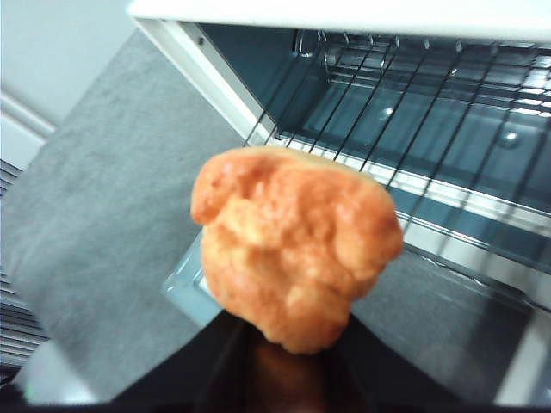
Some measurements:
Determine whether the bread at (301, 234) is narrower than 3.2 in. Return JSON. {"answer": true}
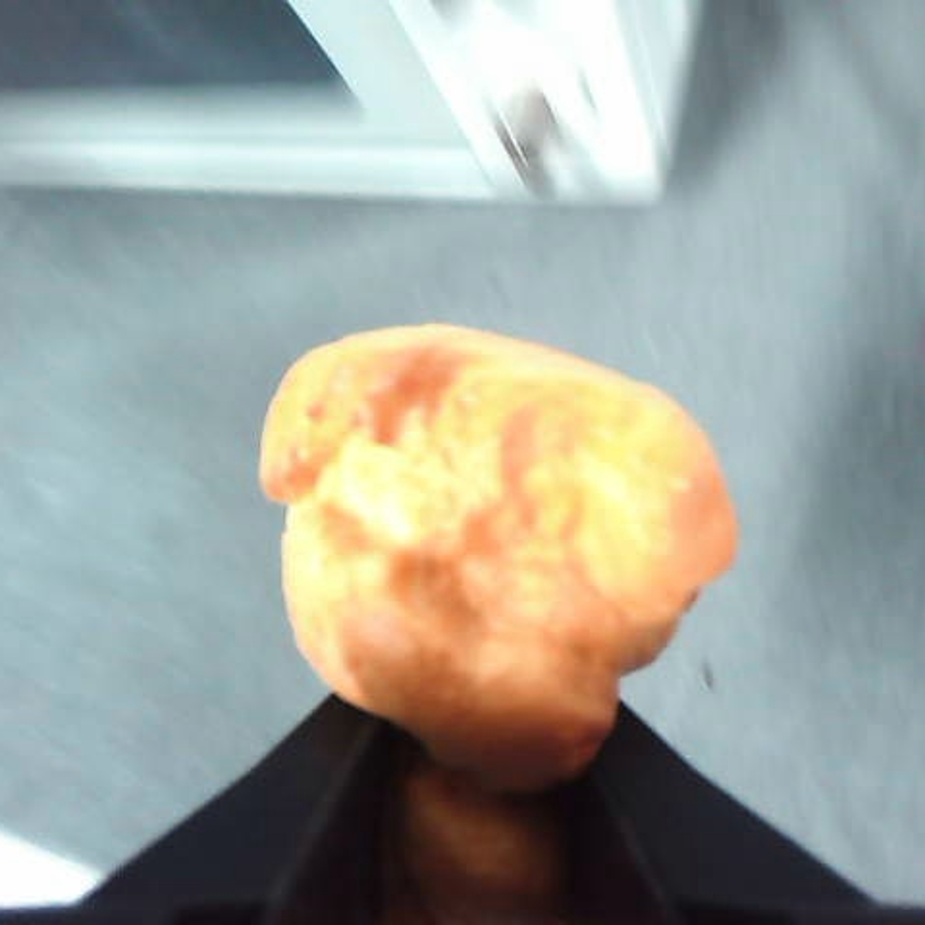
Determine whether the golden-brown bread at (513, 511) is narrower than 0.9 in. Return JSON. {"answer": false}
